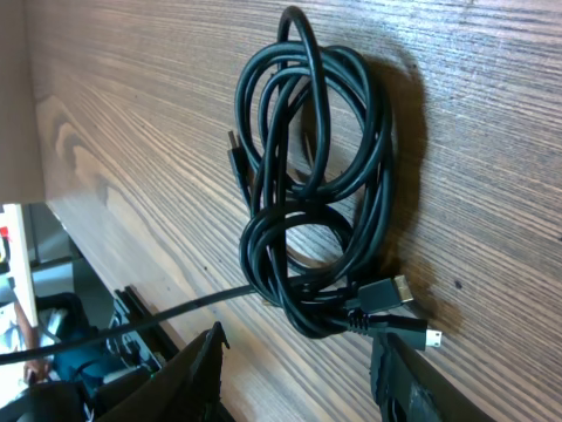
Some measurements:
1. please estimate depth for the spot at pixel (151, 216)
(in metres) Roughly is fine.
0.41m.
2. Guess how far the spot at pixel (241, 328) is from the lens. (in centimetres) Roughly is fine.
32cm.
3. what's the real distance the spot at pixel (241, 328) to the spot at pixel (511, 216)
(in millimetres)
233mm.
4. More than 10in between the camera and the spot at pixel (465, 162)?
No.
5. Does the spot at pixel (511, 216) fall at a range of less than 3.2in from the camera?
No.
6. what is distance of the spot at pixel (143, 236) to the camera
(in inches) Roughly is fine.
17in.
